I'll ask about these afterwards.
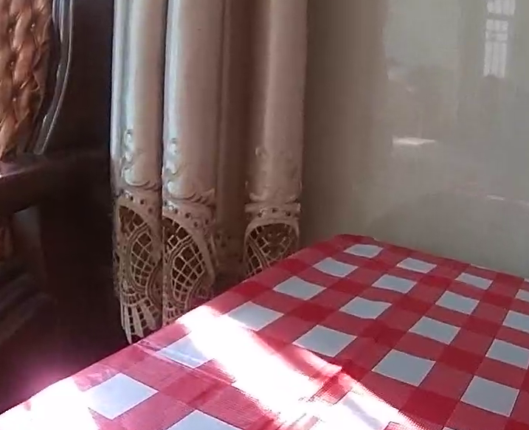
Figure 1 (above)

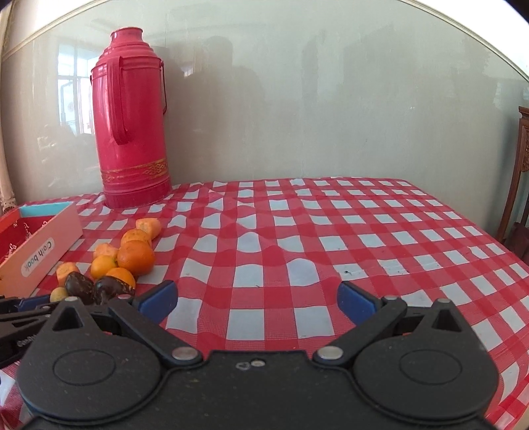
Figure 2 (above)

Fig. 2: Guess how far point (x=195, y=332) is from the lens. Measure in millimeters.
176 mm.
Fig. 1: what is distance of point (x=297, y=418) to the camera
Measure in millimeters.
257 mm.
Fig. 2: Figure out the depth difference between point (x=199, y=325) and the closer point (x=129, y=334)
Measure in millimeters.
116 mm.
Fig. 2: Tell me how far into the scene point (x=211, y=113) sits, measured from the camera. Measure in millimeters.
502 mm.
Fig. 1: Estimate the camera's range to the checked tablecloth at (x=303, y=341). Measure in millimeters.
339 mm.
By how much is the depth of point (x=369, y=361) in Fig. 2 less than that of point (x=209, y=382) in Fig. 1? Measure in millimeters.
236 mm.
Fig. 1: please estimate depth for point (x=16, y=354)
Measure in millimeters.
578 mm.
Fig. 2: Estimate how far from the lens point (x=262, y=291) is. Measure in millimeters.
225 mm.
